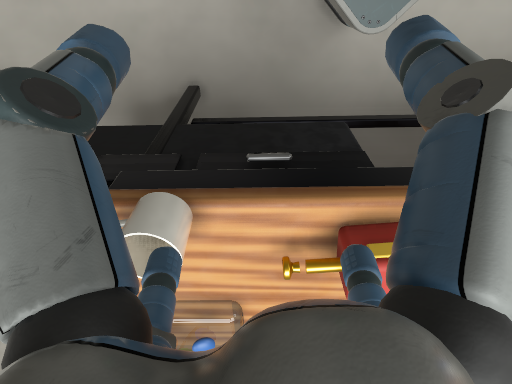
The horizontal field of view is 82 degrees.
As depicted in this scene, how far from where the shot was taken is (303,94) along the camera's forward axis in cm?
108.1

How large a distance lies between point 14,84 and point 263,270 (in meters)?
0.501

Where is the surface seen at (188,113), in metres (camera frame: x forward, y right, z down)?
(0.889, -0.204, -0.237)

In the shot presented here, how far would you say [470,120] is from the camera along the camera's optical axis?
0.205ft

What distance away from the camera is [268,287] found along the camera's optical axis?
56.1 cm

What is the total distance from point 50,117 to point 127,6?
108.8 cm

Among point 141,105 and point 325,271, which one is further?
point 141,105

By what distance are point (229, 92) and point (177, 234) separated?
2.667ft

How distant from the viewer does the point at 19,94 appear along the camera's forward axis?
0.206 ft

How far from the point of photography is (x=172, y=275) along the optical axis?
0.570ft

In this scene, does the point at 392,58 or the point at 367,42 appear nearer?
the point at 392,58

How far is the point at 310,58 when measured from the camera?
39.71 inches

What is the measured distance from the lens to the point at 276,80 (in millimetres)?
1052

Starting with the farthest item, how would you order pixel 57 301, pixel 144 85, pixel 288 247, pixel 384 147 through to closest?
pixel 384 147 > pixel 144 85 > pixel 288 247 > pixel 57 301

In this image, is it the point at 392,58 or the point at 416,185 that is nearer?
the point at 416,185

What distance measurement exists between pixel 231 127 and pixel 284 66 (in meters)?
0.414

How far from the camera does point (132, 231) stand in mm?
357

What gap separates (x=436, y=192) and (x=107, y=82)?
97 millimetres

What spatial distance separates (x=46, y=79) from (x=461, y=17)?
1.233 metres

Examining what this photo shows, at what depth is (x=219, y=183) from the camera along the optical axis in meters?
0.515

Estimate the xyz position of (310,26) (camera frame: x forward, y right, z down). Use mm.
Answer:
(952, 177, -536)

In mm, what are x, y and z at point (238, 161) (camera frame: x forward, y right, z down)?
(596, -35, -62)

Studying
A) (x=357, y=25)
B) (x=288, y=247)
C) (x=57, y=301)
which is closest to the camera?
(x=57, y=301)
